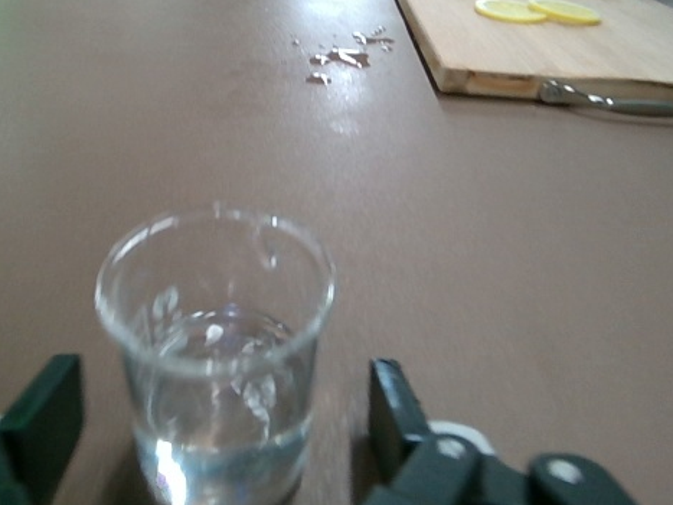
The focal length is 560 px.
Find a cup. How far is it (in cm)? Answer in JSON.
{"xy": [214, 299], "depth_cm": 18.4}
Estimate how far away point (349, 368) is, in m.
0.167
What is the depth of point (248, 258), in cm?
20.3
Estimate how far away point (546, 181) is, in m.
0.263
